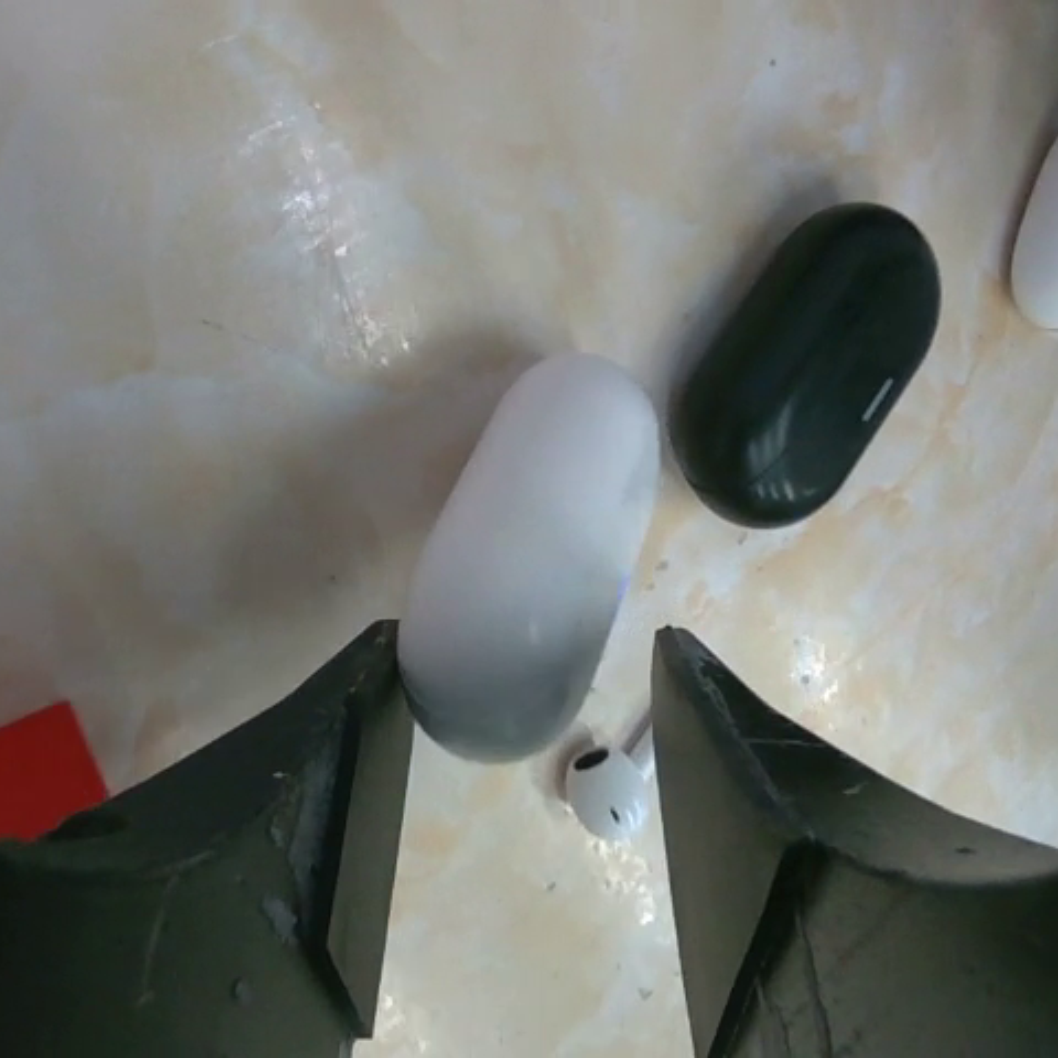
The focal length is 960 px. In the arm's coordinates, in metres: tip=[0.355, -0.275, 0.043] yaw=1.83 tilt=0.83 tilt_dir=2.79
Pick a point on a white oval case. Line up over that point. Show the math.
White oval case: pixel (530, 554)
Going straight down, the gripper lands at: (456, 612)
Offset right in the image ~ -0.011 m (measured parallel to the ground, though from here the point appears right of the landing spot)
Offset up in the image ~ 0.021 m
Image right, in the arm's axes = (cos(yaw), sin(yaw)) = (cos(1.83), sin(1.83)) = (-0.256, 0.967)
Image up, in the arm's axes = (-sin(yaw), cos(yaw)) = (-0.967, -0.256)
Move = offset right * image right + offset up * image up = -0.011 * (-0.256, 0.967) + 0.021 * (-0.967, -0.256) = (-0.017, -0.016) m
Goal = tip + move = (0.355, -0.275) + (-0.017, -0.016) = (0.338, -0.291) m
Length of the move = sqrt((-0.017)**2 + (-0.016)**2) = 0.023 m
Lined up to begin with (within 0.02 m)? 0.023 >= 0.02, so no
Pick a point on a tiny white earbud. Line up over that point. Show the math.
Tiny white earbud: pixel (607, 787)
Going straight down, the gripper lands at: (456, 612)
Offset right in the image ~ 0.029 m
Offset up in the image ~ -0.039 m
Image right, in the arm's axes = (cos(yaw), sin(yaw)) = (cos(1.83), sin(1.83)) = (-0.256, 0.967)
Image up, in the arm's axes = (-sin(yaw), cos(yaw)) = (-0.967, -0.256)
Move = offset right * image right + offset up * image up = 0.029 * (-0.256, 0.967) + (-0.039) * (-0.967, -0.256) = (0.030, 0.038) m
Goal = tip + move = (0.355, -0.275) + (0.030, 0.038) = (0.385, -0.237) m
Length of the move = sqrt(0.030**2 + 0.038**2) = 0.048 m
Lined up to begin with (within 0.02 m)? 0.048 >= 0.02, so no
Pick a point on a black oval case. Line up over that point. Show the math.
Black oval case: pixel (807, 364)
Going straight down, the gripper lands at: (456, 612)
Offset right in the image ~ 0.058 m
Offset up in the image ~ 0.043 m
Image right, in the arm's axes = (cos(yaw), sin(yaw)) = (cos(1.83), sin(1.83)) = (-0.256, 0.967)
Image up, in the arm's axes = (-sin(yaw), cos(yaw)) = (-0.967, -0.256)
Move = offset right * image right + offset up * image up = 0.058 * (-0.256, 0.967) + 0.043 * (-0.967, -0.256) = (-0.056, 0.045) m
Goal = tip + move = (0.355, -0.275) + (-0.056, 0.045) = (0.299, -0.230) m
Length of the move = sqrt((-0.056)**2 + 0.045**2) = 0.072 m
Lined up to begin with (within 0.02 m)? 0.072 >= 0.02, so no
